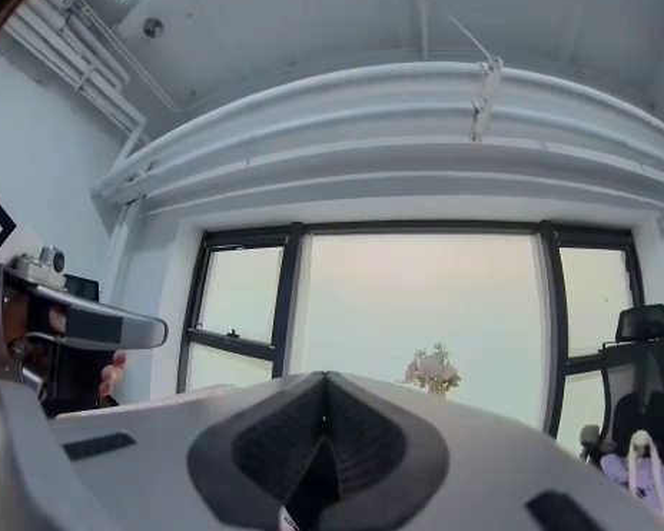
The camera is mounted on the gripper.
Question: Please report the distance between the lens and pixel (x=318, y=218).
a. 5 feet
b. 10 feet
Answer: a

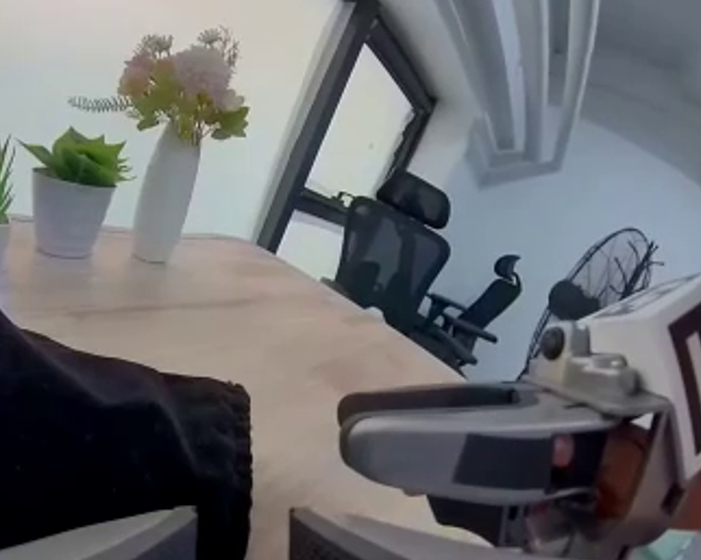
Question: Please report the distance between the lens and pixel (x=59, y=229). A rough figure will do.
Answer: 1 foot

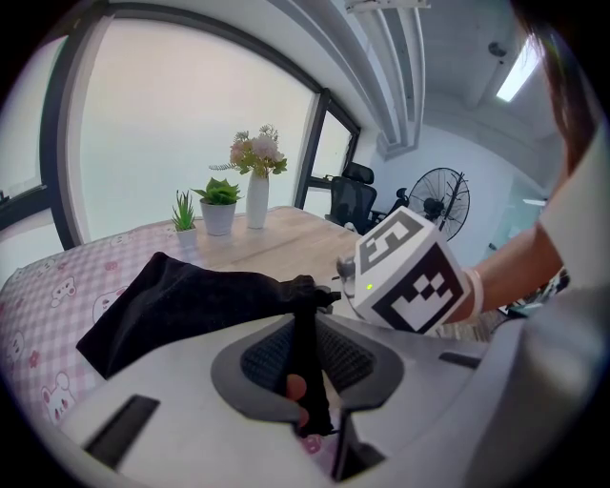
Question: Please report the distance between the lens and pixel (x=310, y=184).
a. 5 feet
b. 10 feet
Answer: a

